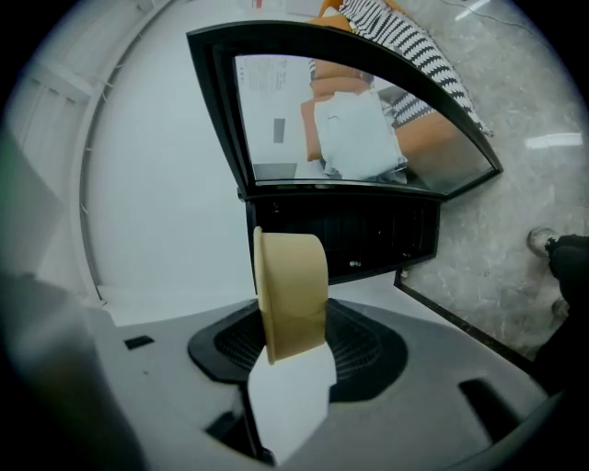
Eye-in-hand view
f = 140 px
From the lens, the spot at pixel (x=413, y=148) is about 32.9 cm away.
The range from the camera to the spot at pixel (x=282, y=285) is 9.6 cm.
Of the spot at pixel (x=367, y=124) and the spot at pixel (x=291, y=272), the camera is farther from the spot at pixel (x=367, y=124).
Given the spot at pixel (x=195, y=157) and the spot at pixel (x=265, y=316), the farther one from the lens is the spot at pixel (x=195, y=157).
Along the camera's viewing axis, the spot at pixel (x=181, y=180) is 67.7 cm out.
